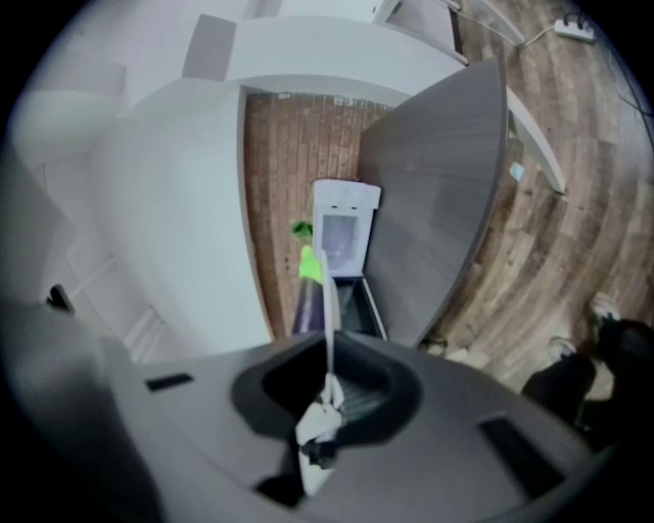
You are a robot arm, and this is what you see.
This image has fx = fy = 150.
(1) How far away from the viewer does point (195, 293) sit?
Solution: Approximately 991 millimetres
(2) Does point (274, 286) appear deeper in the image than point (436, 152)? (Y/N)
Solution: Y
(3) If I drew a straight line from point (460, 357) to point (195, 293), how long would it be?
Solution: Approximately 2030 millimetres
(4) Could you figure out which of point (294, 217) and point (419, 295) is farther away?
Solution: Point (294, 217)
(5) What's the z-distance of point (193, 197) from the camera?
Solution: Approximately 668 millimetres
(6) What's the length of the vector from point (436, 152) to point (419, 295)?
Solution: Approximately 332 millimetres
